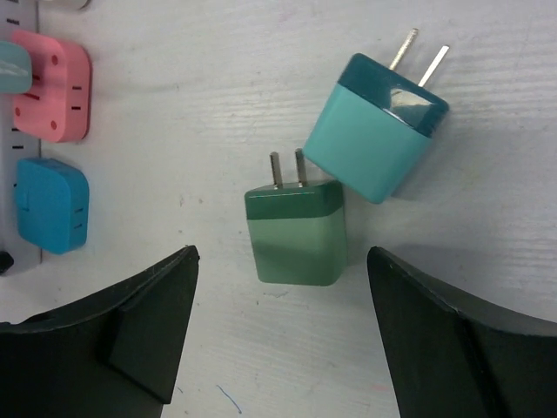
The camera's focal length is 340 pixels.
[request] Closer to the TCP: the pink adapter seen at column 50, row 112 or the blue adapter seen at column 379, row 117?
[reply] blue adapter
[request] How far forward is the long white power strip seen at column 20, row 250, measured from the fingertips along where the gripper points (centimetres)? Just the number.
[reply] 7.0
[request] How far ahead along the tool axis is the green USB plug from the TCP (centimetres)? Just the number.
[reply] 1.1
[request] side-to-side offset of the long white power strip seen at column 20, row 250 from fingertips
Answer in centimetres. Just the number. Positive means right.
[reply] -21.2
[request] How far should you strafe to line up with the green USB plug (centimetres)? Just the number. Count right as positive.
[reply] +0.5
